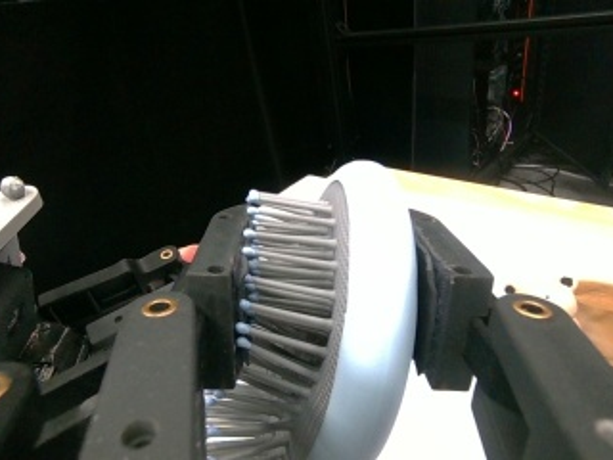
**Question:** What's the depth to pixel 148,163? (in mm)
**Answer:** 1155 millimetres

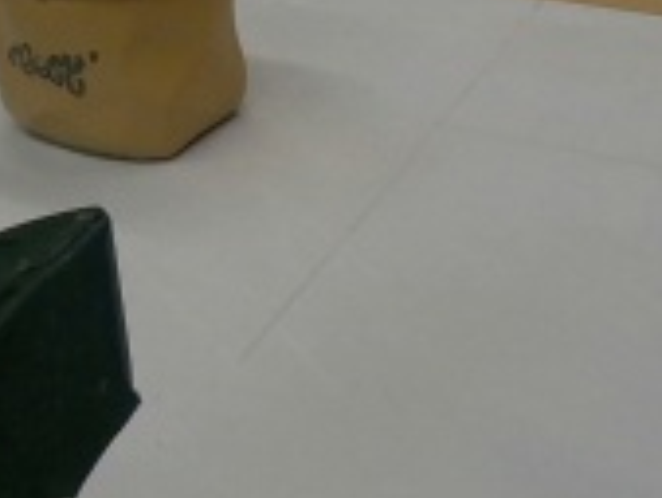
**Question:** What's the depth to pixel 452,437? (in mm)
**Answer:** 192 millimetres

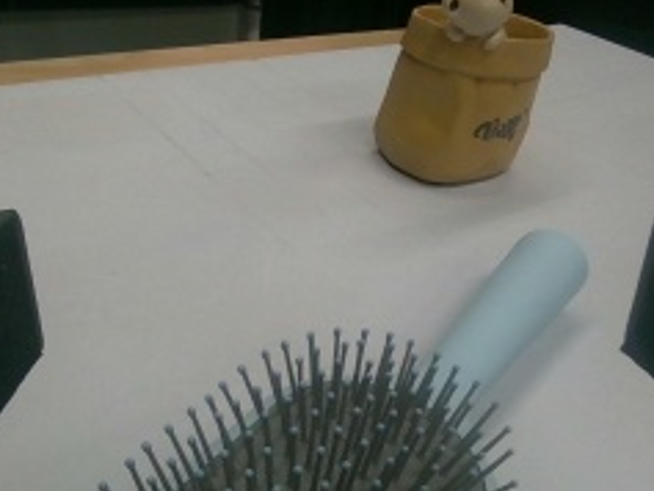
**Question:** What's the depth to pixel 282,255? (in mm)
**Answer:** 253 millimetres

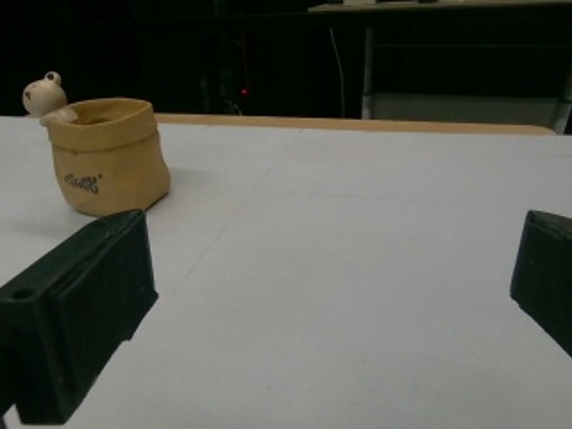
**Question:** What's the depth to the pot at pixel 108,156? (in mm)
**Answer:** 280 millimetres

